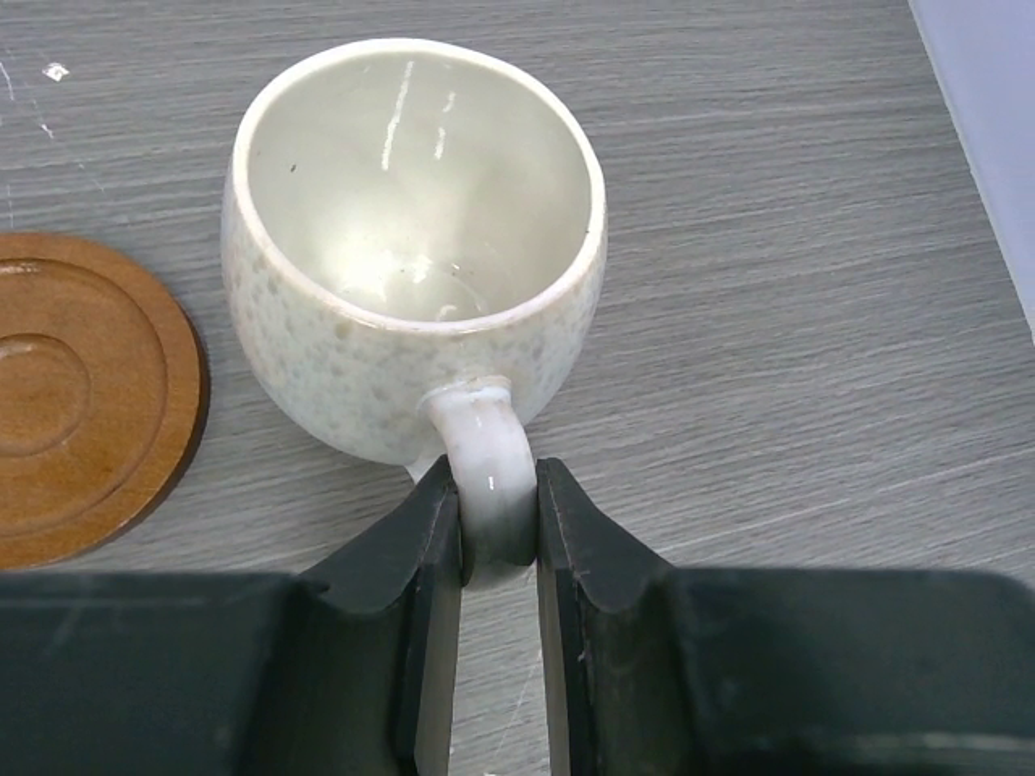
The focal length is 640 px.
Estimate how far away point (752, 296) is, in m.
0.27
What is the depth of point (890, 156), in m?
0.30
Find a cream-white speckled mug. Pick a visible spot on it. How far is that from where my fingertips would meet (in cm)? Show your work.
Where the fingertips would meet: at (499, 471), depth ≈ 14.9 cm
Cream-white speckled mug: at (414, 210), depth ≈ 17.7 cm
Ahead = object depth − fingertip depth = 17.7 − 14.9 = 2.8 cm
Right of the fingertips ≈ -2.4 cm
Down from the fingertips ≈ -6.9 cm
Total distance = √(ahead² + right² + down²) = √(2.8² + (-2.4)² + (-6.9)²) = 7.8 cm
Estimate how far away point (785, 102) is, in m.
0.29
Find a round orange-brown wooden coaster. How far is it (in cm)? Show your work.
Pixel: (102, 359)
Opposite edges: (104, 246), (104, 539)
Apparent size = 539 − 246 = 293 px
Real size ≈ 9.6 cm
Distance = focal length × real size / apparent size = 640 × 9.6 / 293 = 21.0 cm
